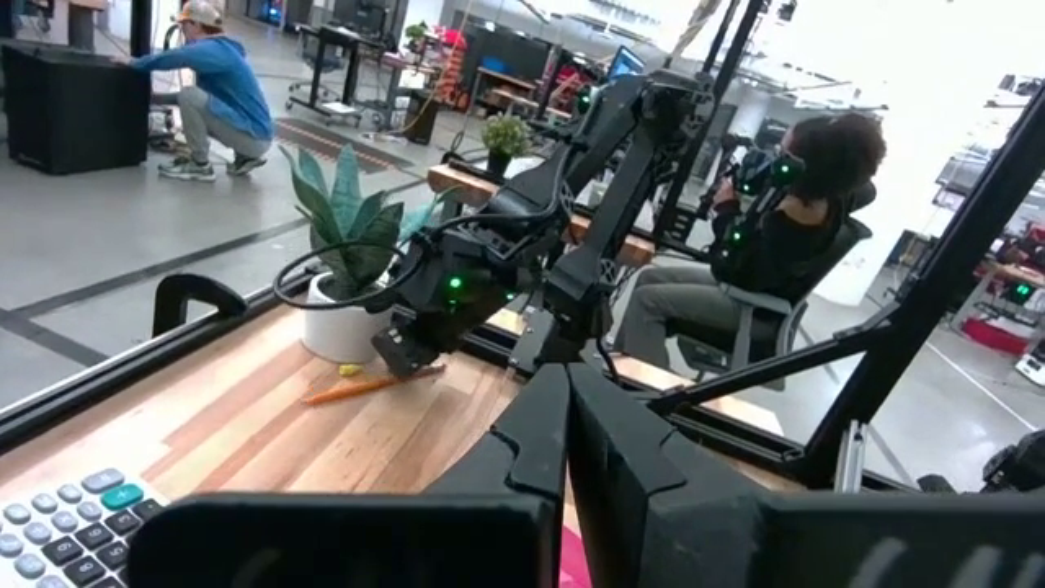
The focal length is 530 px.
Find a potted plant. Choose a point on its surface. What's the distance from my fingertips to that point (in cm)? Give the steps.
Where the fingertips would meet: at (574, 390), depth: about 11.0 cm
Potted plant: at (506, 133), depth: about 195.1 cm
Forward = object depth - fingertip depth = 195.1 - 11.0 = 184.1 cm
Right of the fingertips: about -8.0 cm
Down from the fingertips: about -62.9 cm
Total distance = sqrt(forward^2 + right^2 + down^2) = sqrt(184.1^2 + (-8.0)^2 + (-62.9)^2) = 194.7 cm
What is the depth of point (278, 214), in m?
3.246
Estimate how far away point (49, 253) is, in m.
2.160
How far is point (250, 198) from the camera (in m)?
3.331
